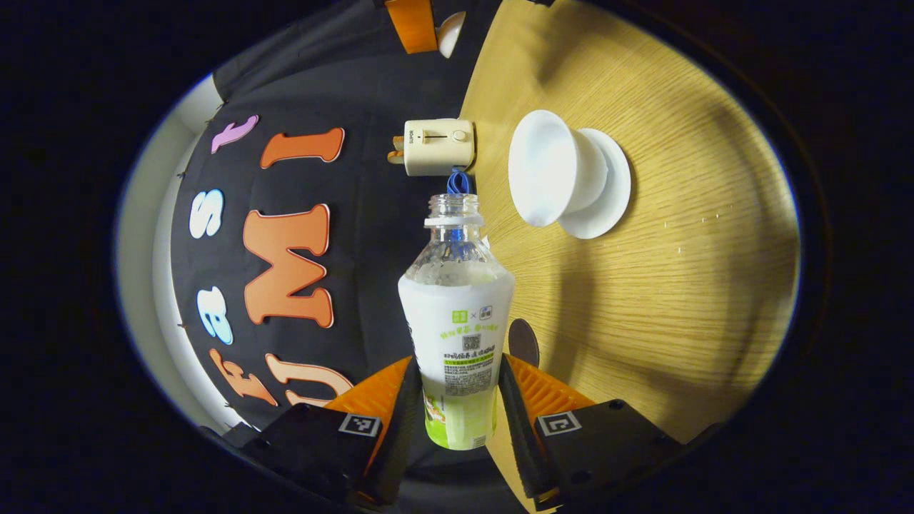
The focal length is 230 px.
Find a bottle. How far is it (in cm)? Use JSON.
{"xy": [455, 286], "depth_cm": 9.1}
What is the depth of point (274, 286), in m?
0.490
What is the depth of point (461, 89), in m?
0.475
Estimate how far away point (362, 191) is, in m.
0.568
